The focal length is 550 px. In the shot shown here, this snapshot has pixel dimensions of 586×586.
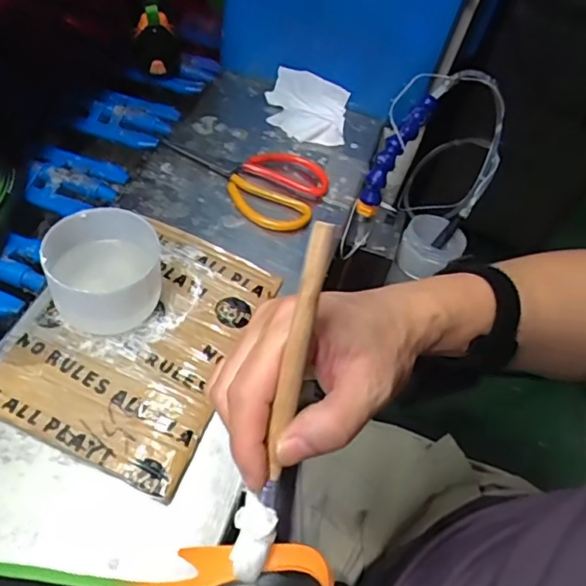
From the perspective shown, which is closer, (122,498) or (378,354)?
(378,354)

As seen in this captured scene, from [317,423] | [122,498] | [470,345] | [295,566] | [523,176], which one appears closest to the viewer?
[317,423]

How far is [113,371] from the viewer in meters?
0.454

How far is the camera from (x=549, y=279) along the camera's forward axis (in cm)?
38.9

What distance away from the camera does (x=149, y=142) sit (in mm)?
707

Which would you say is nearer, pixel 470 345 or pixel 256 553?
pixel 256 553

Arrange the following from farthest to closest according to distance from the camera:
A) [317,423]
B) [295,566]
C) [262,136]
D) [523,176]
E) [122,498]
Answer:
[523,176]
[262,136]
[122,498]
[295,566]
[317,423]

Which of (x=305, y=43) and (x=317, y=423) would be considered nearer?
(x=317, y=423)

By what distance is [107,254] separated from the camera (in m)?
0.491

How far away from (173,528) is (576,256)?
1.134ft

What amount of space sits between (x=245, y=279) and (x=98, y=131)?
347mm

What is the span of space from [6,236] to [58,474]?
27.1 cm

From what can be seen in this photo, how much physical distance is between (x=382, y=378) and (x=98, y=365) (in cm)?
27.3

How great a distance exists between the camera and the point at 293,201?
0.626 m

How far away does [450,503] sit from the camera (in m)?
0.519

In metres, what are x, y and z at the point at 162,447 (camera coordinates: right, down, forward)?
(-0.100, 0.117, 0.425)

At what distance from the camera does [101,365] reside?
455mm

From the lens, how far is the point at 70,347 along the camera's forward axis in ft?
1.512

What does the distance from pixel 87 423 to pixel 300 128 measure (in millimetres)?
454

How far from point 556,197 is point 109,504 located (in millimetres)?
1677

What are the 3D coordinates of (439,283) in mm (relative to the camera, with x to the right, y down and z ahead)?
(88, -6, 341)

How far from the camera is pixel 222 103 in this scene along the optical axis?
28.75 inches

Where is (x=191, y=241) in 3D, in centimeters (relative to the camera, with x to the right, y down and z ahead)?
(-10.3, -5.3, 55.2)
